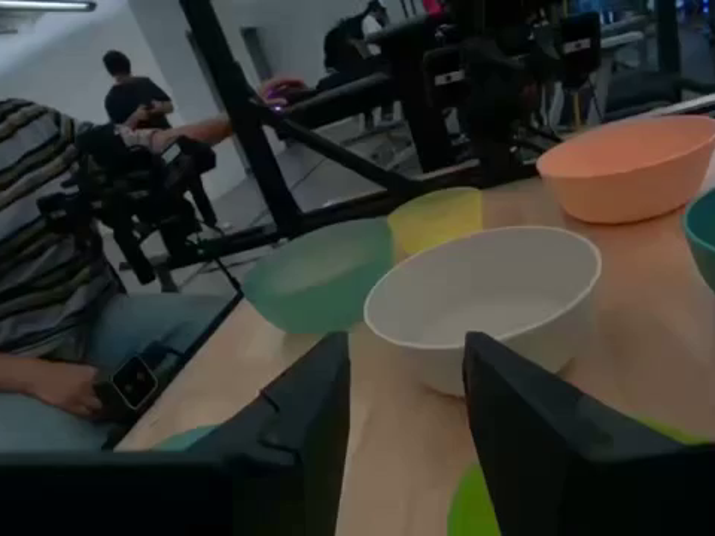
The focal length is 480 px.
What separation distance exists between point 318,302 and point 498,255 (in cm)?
17.2

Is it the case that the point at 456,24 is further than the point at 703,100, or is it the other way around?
the point at 703,100

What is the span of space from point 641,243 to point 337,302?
0.285 m

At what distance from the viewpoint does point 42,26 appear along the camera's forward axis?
12.391ft

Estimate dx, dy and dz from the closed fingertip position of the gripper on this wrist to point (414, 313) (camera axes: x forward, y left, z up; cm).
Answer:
(31.5, -4.0, -2.1)

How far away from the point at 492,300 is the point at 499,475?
36.5cm

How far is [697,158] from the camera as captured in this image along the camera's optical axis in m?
0.434

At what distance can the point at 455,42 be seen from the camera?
54.1cm

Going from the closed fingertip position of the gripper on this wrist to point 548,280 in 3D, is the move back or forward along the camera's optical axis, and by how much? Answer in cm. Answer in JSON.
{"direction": "forward", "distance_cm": 28.6}

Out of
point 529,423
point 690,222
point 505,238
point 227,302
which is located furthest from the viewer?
point 227,302

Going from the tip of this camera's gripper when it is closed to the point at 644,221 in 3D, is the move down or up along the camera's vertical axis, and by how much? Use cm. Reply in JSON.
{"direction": "up", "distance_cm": 6.5}

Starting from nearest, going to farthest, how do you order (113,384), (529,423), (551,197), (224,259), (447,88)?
(529,423), (113,384), (447,88), (551,197), (224,259)

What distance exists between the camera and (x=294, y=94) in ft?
3.459

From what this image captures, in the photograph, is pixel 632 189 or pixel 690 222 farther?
pixel 632 189

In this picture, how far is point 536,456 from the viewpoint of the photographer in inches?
2.62

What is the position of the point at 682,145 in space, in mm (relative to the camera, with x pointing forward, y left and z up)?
(513, -347, 131)

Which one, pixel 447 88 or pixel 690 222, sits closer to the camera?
pixel 690 222

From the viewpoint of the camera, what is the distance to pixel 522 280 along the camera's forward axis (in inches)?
16.36

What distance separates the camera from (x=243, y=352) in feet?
1.706

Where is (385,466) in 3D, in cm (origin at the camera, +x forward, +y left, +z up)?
(30.4, -1.7, -12.6)

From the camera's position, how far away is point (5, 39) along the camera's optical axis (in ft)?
12.036

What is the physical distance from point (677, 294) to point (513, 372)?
349 mm

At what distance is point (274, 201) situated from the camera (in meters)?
0.815

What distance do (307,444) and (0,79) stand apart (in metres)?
4.786

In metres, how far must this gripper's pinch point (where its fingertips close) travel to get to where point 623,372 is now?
0.257

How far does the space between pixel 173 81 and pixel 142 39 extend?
405 mm

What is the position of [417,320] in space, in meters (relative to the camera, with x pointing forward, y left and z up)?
(0.425, -0.053, -0.046)
